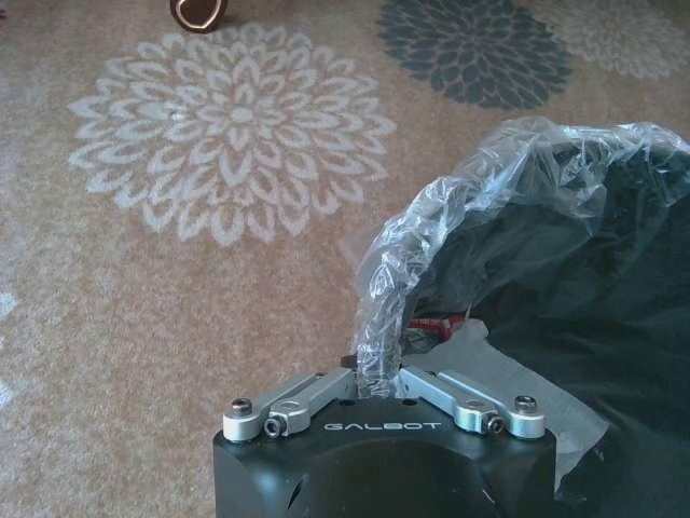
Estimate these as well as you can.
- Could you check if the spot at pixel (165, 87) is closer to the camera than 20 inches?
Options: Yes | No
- No
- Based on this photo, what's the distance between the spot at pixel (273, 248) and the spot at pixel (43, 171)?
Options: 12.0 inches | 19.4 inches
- 12.0 inches
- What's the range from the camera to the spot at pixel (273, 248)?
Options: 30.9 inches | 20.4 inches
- 20.4 inches
